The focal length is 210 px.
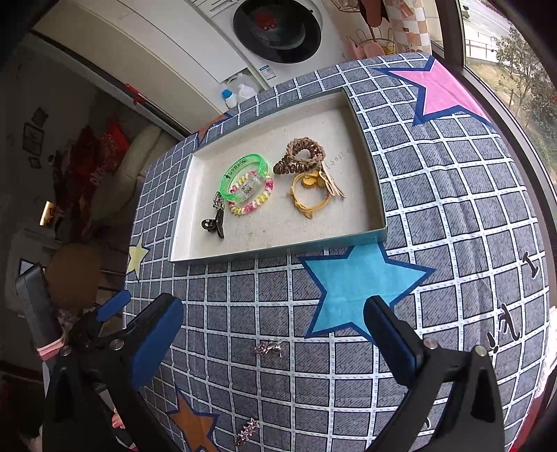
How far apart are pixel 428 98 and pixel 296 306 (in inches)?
12.91

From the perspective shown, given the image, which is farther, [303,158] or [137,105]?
[137,105]

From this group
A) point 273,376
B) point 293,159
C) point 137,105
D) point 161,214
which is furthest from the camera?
point 137,105

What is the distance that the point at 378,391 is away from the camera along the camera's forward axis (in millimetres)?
144

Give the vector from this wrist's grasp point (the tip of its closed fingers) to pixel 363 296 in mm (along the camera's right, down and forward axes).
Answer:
(84, 19, 54)

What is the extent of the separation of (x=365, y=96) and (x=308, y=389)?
381 millimetres

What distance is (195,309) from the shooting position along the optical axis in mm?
284

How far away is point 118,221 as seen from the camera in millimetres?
1373

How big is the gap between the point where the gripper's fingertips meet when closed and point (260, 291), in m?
0.116

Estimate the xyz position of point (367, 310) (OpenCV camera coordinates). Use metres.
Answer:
(0.048, 0.037, 0.096)

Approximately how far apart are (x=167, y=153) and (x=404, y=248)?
579 mm

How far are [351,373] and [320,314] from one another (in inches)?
2.71

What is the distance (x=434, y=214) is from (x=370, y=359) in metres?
0.152

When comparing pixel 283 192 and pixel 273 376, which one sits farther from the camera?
pixel 283 192

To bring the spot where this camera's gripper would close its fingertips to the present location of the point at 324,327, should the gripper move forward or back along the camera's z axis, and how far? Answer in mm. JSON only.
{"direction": "forward", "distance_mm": 63}

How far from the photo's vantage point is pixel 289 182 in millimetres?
260

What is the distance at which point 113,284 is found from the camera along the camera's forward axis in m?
1.554

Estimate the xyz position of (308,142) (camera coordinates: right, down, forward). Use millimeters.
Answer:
(44, -116, 240)

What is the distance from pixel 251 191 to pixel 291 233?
0.077m

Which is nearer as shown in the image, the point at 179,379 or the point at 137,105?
the point at 179,379

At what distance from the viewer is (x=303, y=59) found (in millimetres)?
860

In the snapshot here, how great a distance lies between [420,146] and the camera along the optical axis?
18.4 cm

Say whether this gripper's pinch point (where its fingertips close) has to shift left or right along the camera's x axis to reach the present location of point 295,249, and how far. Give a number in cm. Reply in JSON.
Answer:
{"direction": "right", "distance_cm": 2.2}

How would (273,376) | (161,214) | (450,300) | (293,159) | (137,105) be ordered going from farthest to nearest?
1. (137,105)
2. (161,214)
3. (293,159)
4. (273,376)
5. (450,300)

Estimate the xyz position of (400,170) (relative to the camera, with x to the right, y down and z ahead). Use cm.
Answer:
(13.8, -7.3, 19.5)

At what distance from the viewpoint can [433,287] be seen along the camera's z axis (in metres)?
0.150

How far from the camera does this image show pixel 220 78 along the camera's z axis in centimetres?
111.0
